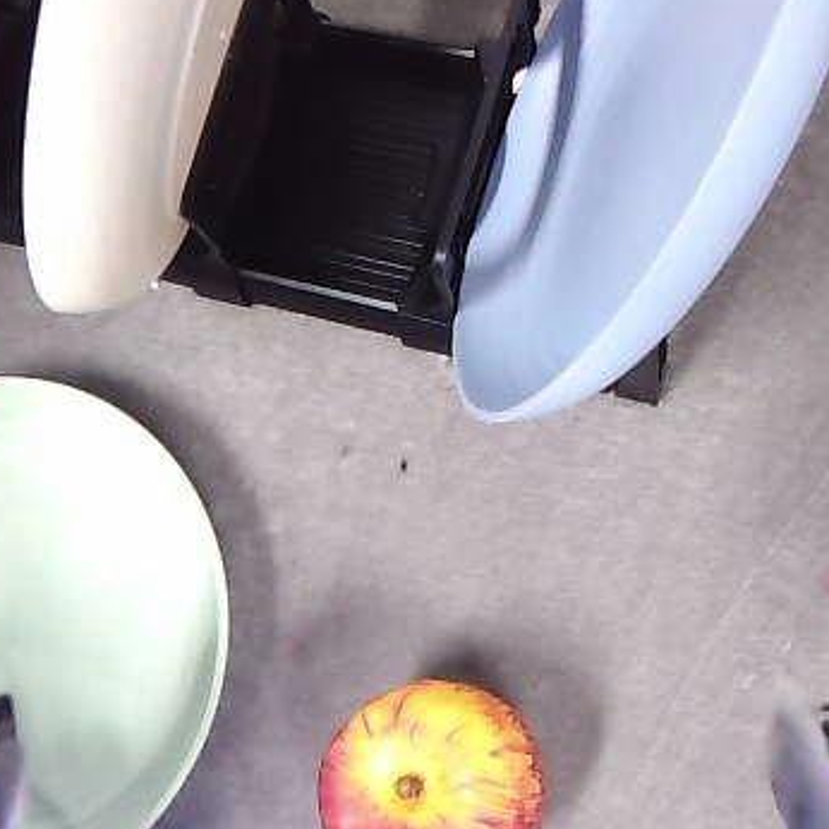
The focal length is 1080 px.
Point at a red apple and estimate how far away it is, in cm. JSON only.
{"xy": [434, 791], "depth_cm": 32.8}
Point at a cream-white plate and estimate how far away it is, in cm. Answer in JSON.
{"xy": [128, 116], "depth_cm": 27.7}
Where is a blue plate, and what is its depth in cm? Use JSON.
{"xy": [652, 164], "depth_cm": 32.1}
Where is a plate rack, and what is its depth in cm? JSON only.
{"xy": [343, 176], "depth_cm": 42.3}
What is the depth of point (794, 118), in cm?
22.6
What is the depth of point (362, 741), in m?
0.336
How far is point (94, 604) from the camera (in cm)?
42.2
